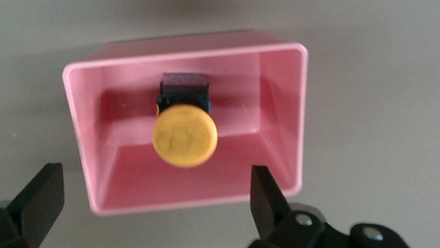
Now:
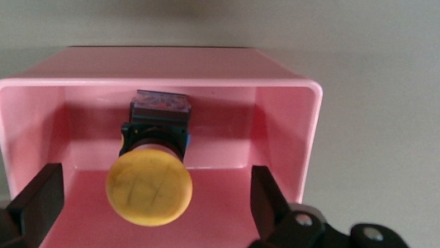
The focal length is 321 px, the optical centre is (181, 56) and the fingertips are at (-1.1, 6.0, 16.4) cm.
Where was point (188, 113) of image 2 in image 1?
[207, 86]
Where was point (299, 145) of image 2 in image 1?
[295, 98]
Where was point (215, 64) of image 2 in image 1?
[224, 42]
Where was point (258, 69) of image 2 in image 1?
[257, 42]
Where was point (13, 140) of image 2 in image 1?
[80, 113]
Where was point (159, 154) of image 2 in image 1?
[189, 109]
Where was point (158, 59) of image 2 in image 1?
[180, 44]
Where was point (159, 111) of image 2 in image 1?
[184, 86]
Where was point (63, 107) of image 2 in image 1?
[105, 93]
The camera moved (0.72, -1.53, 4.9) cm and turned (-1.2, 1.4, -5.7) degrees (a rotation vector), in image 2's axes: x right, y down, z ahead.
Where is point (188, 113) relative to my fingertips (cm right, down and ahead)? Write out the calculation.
Match in image 1: (207, 86)
Lens distortion: small
With the camera's turn undone = (207, 86) rotated by (1.2, -1.4, 5.7) degrees = (196, 81)
Disparity in y = 81 - 113 = -32 px
Pixels from centre = 81 - 56 = 25 px
Depth = (focal length × move down - pixels from centre × move ahead) / disparity = (321 × (-1.53) - 25 × 4.9) / (-32) = (-491.13 - 122.5) / (-32) = -613.63 / (-32) = 19.2 cm
Right of the camera = (x - centre x) × depth / focal length = (188 - 181) × 19.2 / 321 = 0.4 cm
Down from the camera = (y - centre y) × depth / focal length = (113 - 56) × 19.2 / 321 = 3.4 cm
From the fingertips = (right, down, depth) - fingertips = (0.4, 3.4, 19.2) - (-1.1, 6.0, 16.4) = (1.5, -2.6, 2.8) cm
Between the fingers? no
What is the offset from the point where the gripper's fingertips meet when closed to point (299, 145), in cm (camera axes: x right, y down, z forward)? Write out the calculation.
Match in image 1: (295, 98)
Lens distortion: small
With the camera's turn undone = (295, 98) rotated by (1.2, -1.4, 5.7) degrees = (282, 101)
Disparity in y = 101 - 145 = -44 px
Pixels from centre = 101 - 56 = 45 px
Depth = (focal length × move down - pixels from centre × move ahead) / disparity = (321 × (-1.53) - 45 × 4.9) / (-44) = (-491.13 - 220.5) / (-44) = -711.63 / (-44) = 16.2 cm
Right of the camera = (x - centre x) × depth / focal length = (299 - 181) × 16.2 / 321 = 6.0 cm
Down from the camera = (y - centre y) × depth / focal length = (145 - 56) × 16.2 / 321 = 4.5 cm
From the fingertips = (right, down, depth) - fingertips = (6.0, 4.5, 16.2) - (-1.1, 6.0, 16.4) = (7.1, -1.5, -0.2) cm
Between the fingers? no
